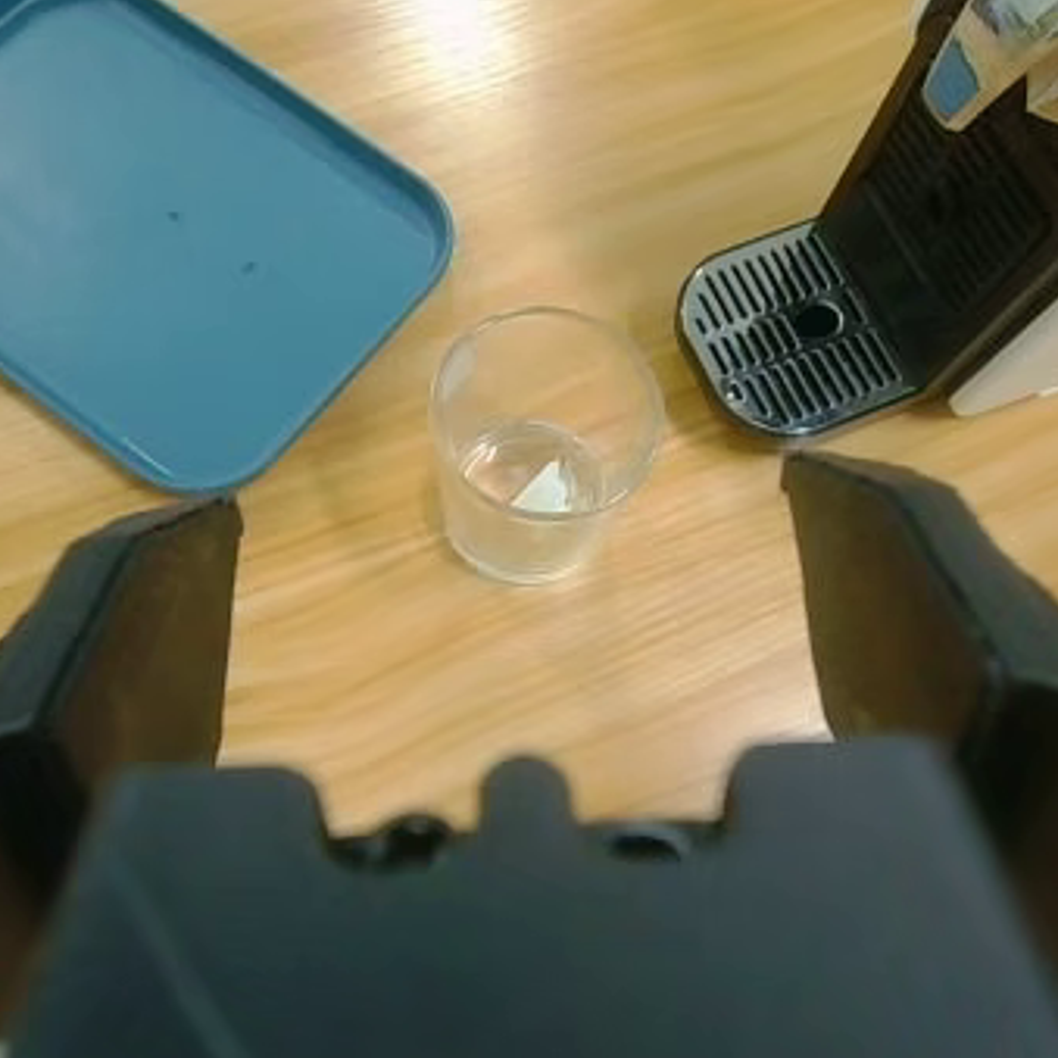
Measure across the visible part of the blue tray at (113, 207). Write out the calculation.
Real size: about 17.3 cm
Opposite edges: (2, 370), (239, 53)
Apparent size = sqrt((239 - 2)^2 + (370 - 53)^2) = 396 px
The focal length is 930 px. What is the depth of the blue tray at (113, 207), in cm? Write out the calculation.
Distance = focal length * real size / apparent size = 930 * 17.3 / 396 = 40.6 cm
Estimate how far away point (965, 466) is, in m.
0.375
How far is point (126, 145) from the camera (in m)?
0.393
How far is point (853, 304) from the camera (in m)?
0.366
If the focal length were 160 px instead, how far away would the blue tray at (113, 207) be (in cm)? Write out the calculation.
Distance = focal length * real size / apparent size = 160 * 17.3 / 396 = 7.0 cm
